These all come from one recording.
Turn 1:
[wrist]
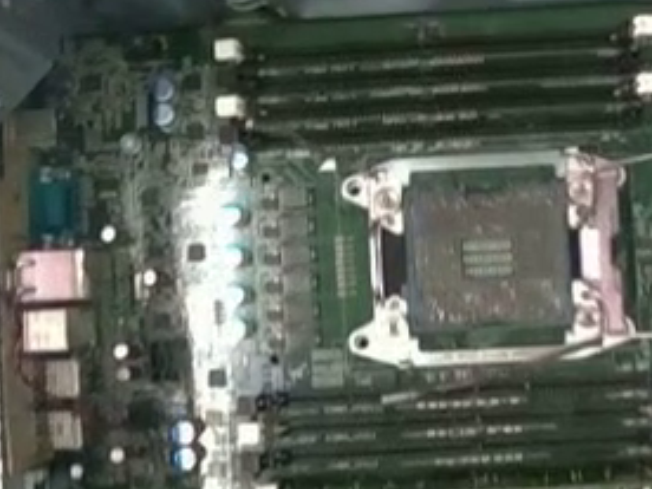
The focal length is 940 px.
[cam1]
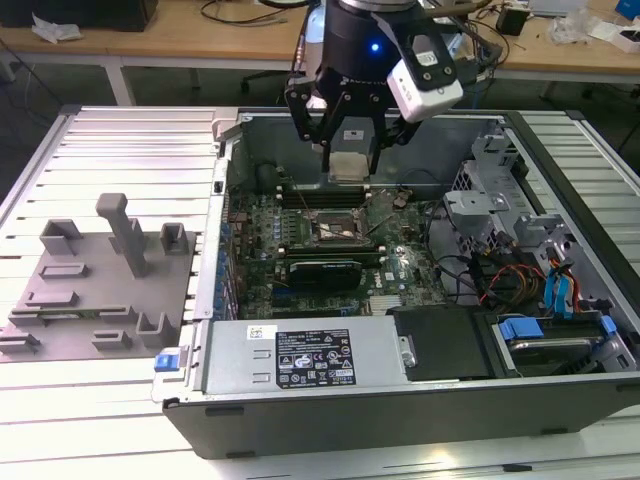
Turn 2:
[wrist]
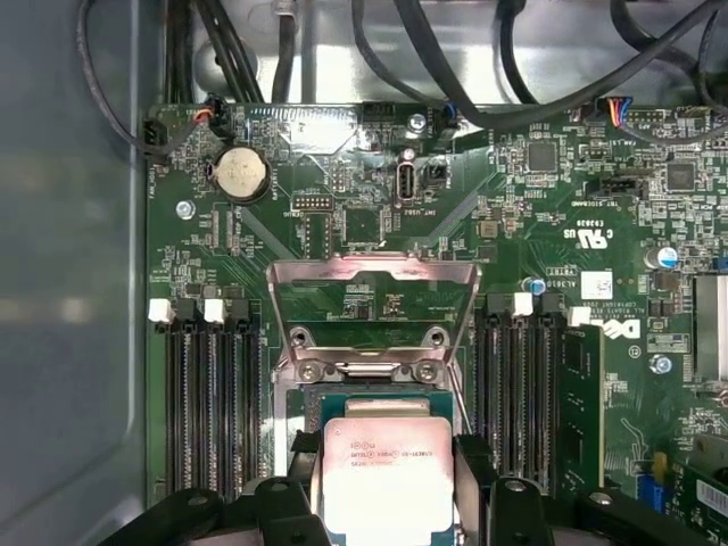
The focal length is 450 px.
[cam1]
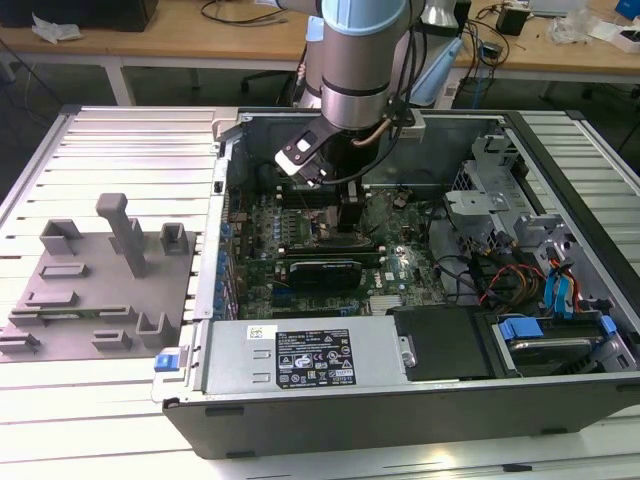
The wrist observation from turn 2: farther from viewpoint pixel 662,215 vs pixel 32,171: Pixel 662,215
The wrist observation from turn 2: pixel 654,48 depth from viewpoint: 17.1 cm
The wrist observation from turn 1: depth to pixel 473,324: 33.5 cm
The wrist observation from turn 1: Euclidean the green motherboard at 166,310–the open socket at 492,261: 12.1 cm
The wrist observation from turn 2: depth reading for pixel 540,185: 18.7 cm
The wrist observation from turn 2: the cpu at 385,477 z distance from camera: 14.5 cm
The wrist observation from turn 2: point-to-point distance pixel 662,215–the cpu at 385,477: 15.6 cm
